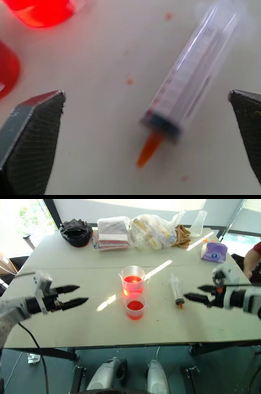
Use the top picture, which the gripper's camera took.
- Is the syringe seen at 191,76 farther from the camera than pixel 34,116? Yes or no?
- Yes
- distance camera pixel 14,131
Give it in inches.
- Approximately 2.5 in
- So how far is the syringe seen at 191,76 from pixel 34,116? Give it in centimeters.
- Approximately 14.1 cm
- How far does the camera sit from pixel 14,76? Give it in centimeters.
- Approximately 24.8 cm
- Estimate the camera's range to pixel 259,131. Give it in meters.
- Approximately 0.081 m
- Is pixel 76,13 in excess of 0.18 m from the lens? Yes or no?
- Yes
